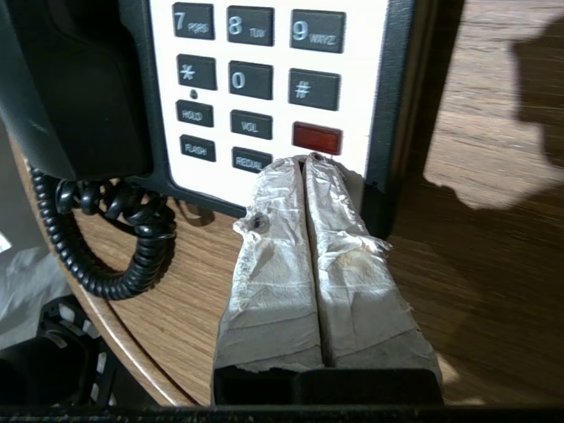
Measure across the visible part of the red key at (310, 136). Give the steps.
Actual span ≈ 1.5 cm
Edge pixels: (293, 133), (341, 143)
Span in pixels = √((341 − 293)² + (143 − 133)²) = 49 px
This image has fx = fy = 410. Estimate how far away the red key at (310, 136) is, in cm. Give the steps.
Depth = focal length × actual span ÷ span in pixels = 410 × 1.5 ÷ 49 = 12.6 cm
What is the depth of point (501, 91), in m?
0.122
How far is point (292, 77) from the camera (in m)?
0.114
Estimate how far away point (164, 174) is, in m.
0.158
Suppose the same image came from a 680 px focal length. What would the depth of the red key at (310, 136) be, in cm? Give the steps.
Depth = focal length × actual span ÷ span in pixels = 680 × 1.5 ÷ 49 = 20.8 cm
